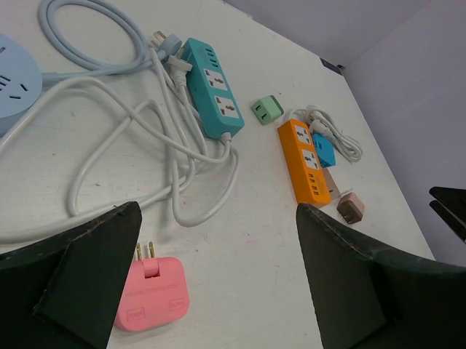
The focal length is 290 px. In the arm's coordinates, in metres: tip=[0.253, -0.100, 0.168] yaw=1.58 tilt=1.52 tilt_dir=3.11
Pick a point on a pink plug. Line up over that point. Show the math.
Pink plug: at (154, 301)
Going straight down, the gripper lands at: (118, 277)
Gap right in the image ≈ 0.030 m
Gap up in the image ≈ -0.019 m
Image right, in the arm's axes = (cos(yaw), sin(yaw)) = (cos(1.58), sin(1.58)) = (-0.009, 1.000)
Image up, in the arm's axes = (-sin(yaw), cos(yaw)) = (-1.000, -0.009)
Move = gap right × image right + gap up × image up = 0.030 × (-0.009, 1.000) + (-0.019) × (-1.000, -0.009) = (0.019, 0.030) m
New position = tip + move = (0.253, -0.100) + (0.019, 0.030) = (0.272, -0.070) m
Distance to move = √(0.019² + 0.030²) = 0.036 m
Lined up before the move (within 0.02 m)? 0.036 ≥ 0.02, so no
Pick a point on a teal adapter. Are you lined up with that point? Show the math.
Teal adapter: at (207, 85)
Going straight down, the gripper lands at: (118, 277)
Gap right in the image ≈ 0.048 m
Gap up in the image ≈ 0.256 m
Image right, in the arm's axes = (cos(yaw), sin(yaw)) = (cos(1.58), sin(1.58)) = (-0.009, 1.000)
Image up, in the arm's axes = (-sin(yaw), cos(yaw)) = (-1.000, -0.009)
Move = gap right × image right + gap up × image up = 0.048 × (-0.009, 1.000) + 0.256 × (-1.000, -0.009) = (-0.256, 0.046) m
New position = tip + move = (0.253, -0.100) + (-0.256, 0.046) = (-0.003, -0.054) m
Distance to move = √((-0.256)² + 0.046²) = 0.260 m
Lined up (within 0.02 m)? 0.260 ≥ 0.02, so no
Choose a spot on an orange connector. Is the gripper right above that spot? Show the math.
Orange connector: at (309, 185)
Going straight down, the gripper lands at: (118, 277)
Gap right in the image ≈ 0.247 m
Gap up in the image ≈ 0.176 m
Image right, in the arm's axes = (cos(yaw), sin(yaw)) = (cos(1.58), sin(1.58)) = (-0.009, 1.000)
Image up, in the arm's axes = (-sin(yaw), cos(yaw)) = (-1.000, -0.009)
Move = gap right × image right + gap up × image up = 0.247 × (-0.009, 1.000) + 0.176 × (-1.000, -0.009) = (-0.178, 0.245) m
New position = tip + move = (0.253, -0.100) + (-0.178, 0.245) = (0.075, 0.145) m
Distance to move = √((-0.178)² + 0.245²) = 0.303 m
Lined up (within 0.02 m)? 0.303 ≥ 0.02, so no
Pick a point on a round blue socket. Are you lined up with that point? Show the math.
Round blue socket: at (20, 72)
Going straight down, the gripper lands at: (118, 277)
Gap right in the image ≈ -0.134 m
Gap up in the image ≈ 0.144 m
Image right, in the arm's axes = (cos(yaw), sin(yaw)) = (cos(1.58), sin(1.58)) = (-0.009, 1.000)
Image up, in the arm's axes = (-sin(yaw), cos(yaw)) = (-1.000, -0.009)
Move = gap right × image right + gap up × image up = -0.134 × (-0.009, 1.000) + 0.144 × (-1.000, -0.009) = (-0.143, -0.135) m
New position = tip + move = (0.253, -0.100) + (-0.143, -0.135) = (0.110, -0.235) m
Distance to move = √((-0.143)² + (-0.135)²) = 0.197 m
Lined up (within 0.02 m)? 0.197 ≥ 0.02, so no
